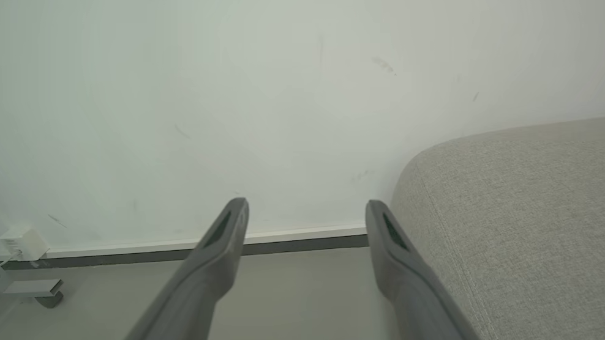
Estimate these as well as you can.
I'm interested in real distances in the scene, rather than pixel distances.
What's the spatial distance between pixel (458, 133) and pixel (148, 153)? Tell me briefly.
About 657 millimetres.
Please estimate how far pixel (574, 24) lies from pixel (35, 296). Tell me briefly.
About 1293 millimetres apart.
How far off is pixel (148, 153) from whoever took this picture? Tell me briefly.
Its depth is about 669 millimetres.
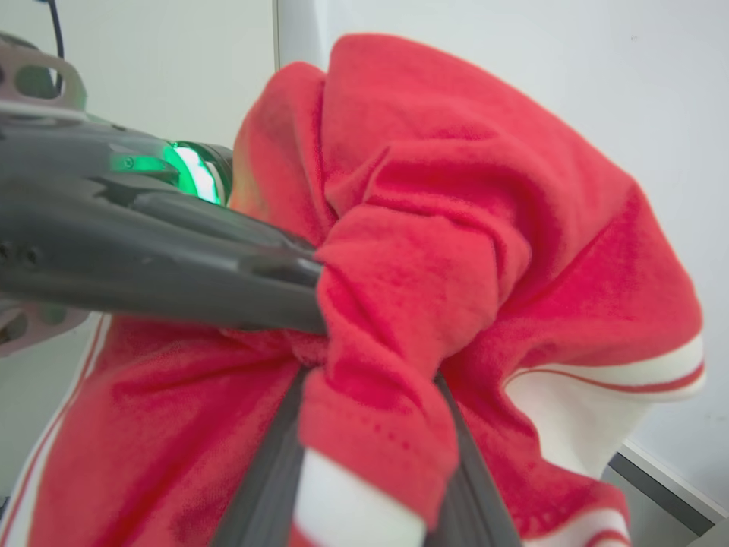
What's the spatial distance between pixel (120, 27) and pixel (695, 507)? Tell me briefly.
About 1124 millimetres.
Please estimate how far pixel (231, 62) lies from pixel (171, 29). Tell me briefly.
About 108 millimetres apart.
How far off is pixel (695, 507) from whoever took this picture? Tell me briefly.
Its depth is about 480 millimetres.
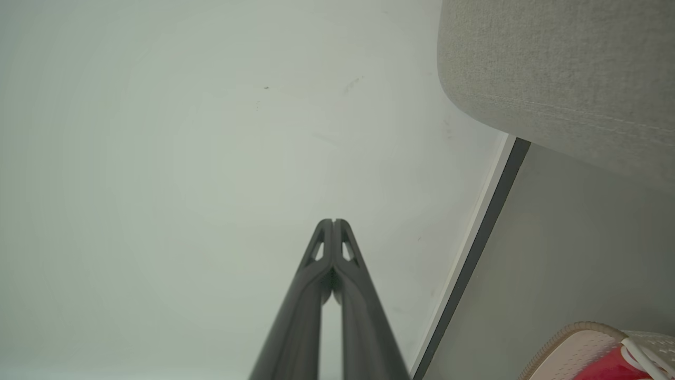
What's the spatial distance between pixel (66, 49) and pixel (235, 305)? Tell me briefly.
About 693 millimetres.
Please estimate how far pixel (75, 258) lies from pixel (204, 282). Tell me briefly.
About 337 millimetres apart.
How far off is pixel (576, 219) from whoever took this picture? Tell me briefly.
Its depth is about 464 millimetres.
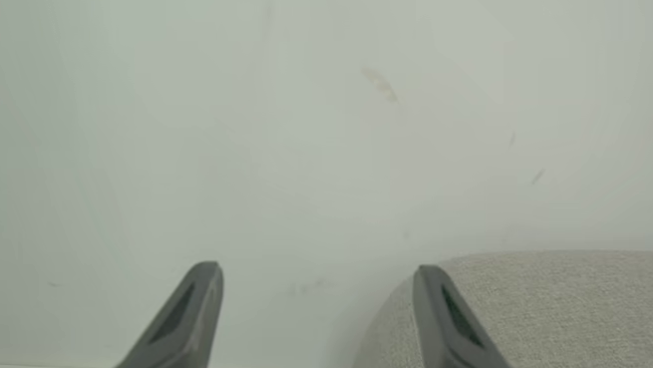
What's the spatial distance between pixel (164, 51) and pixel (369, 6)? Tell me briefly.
About 181 millimetres.
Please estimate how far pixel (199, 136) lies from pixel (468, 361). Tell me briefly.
About 425 millimetres apart.
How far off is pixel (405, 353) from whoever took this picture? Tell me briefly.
Its depth is about 287 millimetres.
